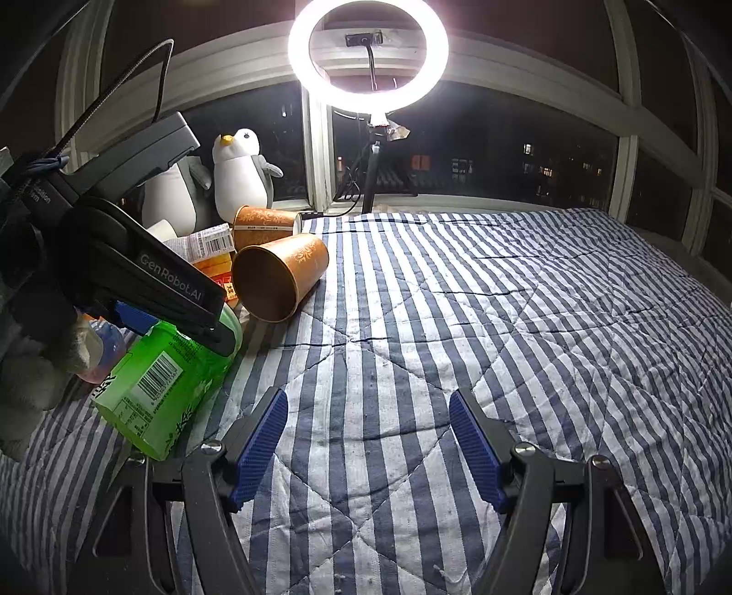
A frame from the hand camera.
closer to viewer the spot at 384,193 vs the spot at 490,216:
The spot at 490,216.
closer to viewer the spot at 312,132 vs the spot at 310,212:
The spot at 312,132.
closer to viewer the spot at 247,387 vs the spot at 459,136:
The spot at 247,387.
